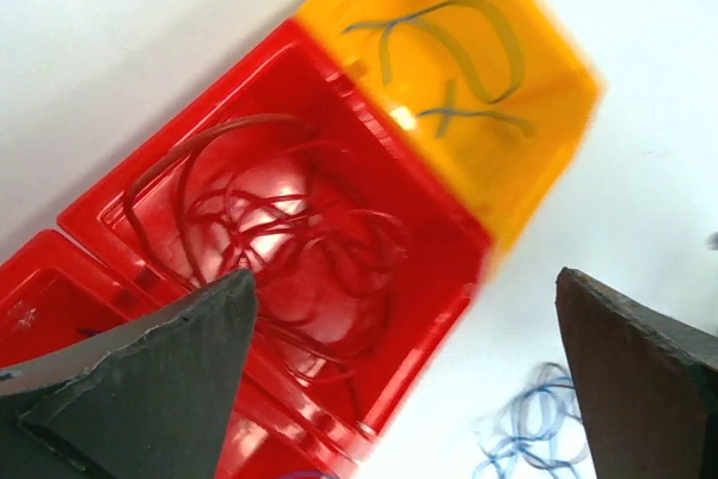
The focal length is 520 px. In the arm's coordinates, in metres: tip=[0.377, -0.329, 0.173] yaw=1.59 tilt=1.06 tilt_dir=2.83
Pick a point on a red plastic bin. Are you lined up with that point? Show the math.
Red plastic bin: pixel (363, 171)
Going straight down, the gripper lands at: (272, 275)
Gap right in the image: about 0.034 m
Gap up in the image: about 0.053 m
Image right, in the arm's axes = (cos(yaw), sin(yaw)) = (cos(1.59), sin(1.59)) = (-0.019, 1.000)
Image up, in the arm's axes = (-sin(yaw), cos(yaw)) = (-1.000, -0.019)
Move = gap right * image right + gap up * image up = 0.034 * (-0.019, 1.000) + 0.053 * (-1.000, -0.019) = (-0.054, 0.033) m
Target = tip + move = (0.377, -0.329) + (-0.054, 0.033) = (0.323, -0.296) m
Distance to move = sqrt((-0.054)^2 + 0.033^2) = 0.063 m
Lined up (within 0.02 m)? 0.063 >= 0.02, so no
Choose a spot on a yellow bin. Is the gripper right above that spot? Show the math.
Yellow bin: pixel (430, 22)
Going straight down, the gripper lands at: (272, 275)
Gap right in the image: about 0.091 m
Gap up in the image: about 0.159 m
Image right, in the arm's axes = (cos(yaw), sin(yaw)) = (cos(1.59), sin(1.59)) = (-0.019, 1.000)
Image up, in the arm's axes = (-sin(yaw), cos(yaw)) = (-1.000, -0.019)
Move = gap right * image right + gap up * image up = 0.091 * (-0.019, 1.000) + 0.159 * (-1.000, -0.019) = (-0.161, 0.088) m
Target = tip + move = (0.377, -0.329) + (-0.161, 0.088) = (0.216, -0.241) m
Distance to move = sqrt((-0.161)^2 + 0.088^2) = 0.183 m
Lined up (within 0.02 m)? 0.183 >= 0.02, so no
